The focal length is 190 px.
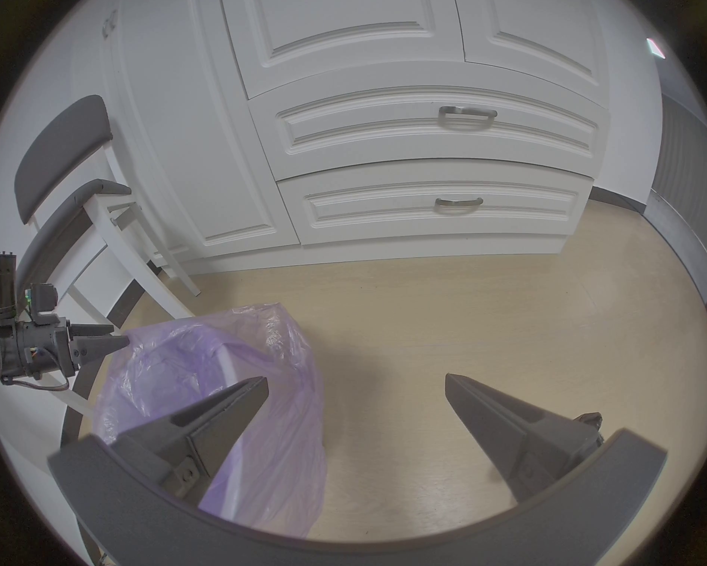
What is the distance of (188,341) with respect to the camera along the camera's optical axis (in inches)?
5.63

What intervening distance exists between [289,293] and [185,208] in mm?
421

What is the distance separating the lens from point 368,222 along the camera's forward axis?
0.447 metres

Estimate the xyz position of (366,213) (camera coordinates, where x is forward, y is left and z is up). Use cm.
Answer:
(43.4, -3.1, 16.1)

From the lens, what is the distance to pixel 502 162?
0.294 meters

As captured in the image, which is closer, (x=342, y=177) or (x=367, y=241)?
(x=342, y=177)

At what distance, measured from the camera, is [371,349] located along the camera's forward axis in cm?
36.7

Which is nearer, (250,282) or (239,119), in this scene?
(239,119)

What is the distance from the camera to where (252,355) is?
0.138 m

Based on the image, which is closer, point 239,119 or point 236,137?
point 239,119

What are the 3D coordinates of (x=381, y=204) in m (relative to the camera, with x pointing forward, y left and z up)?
(0.410, -0.063, 0.173)

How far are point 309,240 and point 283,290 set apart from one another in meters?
0.157

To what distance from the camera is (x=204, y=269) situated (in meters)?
0.655

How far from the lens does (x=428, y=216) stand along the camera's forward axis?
1.375 ft

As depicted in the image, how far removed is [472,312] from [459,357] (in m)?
0.113

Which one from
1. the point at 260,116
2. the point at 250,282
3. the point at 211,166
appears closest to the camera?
the point at 260,116

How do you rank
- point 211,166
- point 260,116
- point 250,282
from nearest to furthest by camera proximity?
point 260,116, point 211,166, point 250,282

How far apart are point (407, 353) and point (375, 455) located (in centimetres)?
18.5

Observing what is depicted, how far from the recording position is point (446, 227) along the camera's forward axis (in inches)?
16.93

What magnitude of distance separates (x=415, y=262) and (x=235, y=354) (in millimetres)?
476

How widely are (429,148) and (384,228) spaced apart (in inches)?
8.04

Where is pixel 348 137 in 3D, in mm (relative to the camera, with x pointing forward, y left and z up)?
(310, 9, 271)

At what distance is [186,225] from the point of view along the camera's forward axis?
490mm
